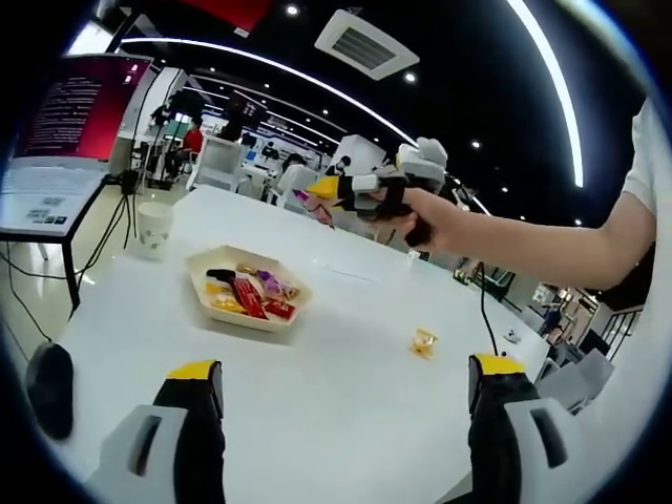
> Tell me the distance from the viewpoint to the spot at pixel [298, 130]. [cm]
That's 545 cm.
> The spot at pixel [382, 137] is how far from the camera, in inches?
It's 202 in away.
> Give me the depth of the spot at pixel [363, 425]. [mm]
204 mm from the camera.
